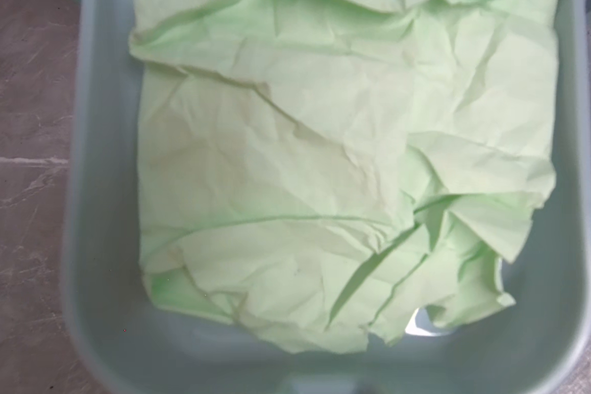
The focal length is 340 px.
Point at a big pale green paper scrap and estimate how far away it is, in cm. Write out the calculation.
Location: (335, 150)
Opposite edges: (138, 131), (552, 131)
Size in the image = 552 − 138 = 414 px
Real size ≈ 10.7 cm
Depth = focal length × real size ÷ size in the image = 340 × 10.7 ÷ 414 = 8.8 cm
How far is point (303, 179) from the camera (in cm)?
8.3
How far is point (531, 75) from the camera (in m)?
0.090
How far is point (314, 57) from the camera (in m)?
0.085
